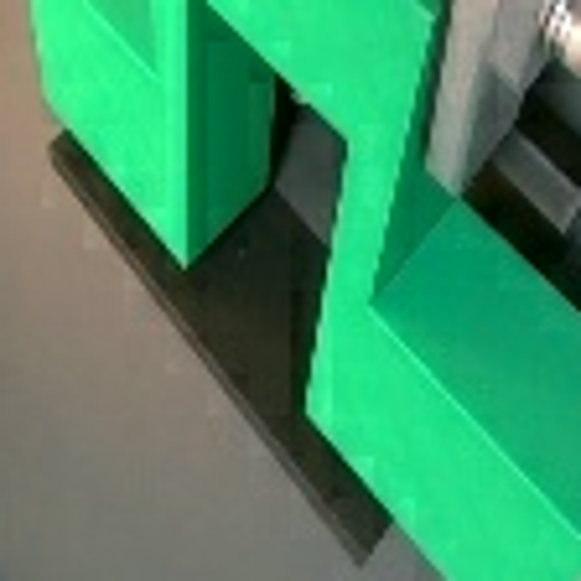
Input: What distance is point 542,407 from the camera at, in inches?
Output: 6.0 in
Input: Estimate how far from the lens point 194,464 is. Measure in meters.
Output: 0.265 m
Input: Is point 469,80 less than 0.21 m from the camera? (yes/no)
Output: yes
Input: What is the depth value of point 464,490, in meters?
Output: 0.162 m
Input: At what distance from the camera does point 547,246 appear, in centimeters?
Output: 20.0 cm
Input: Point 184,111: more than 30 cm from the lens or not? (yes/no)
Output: no
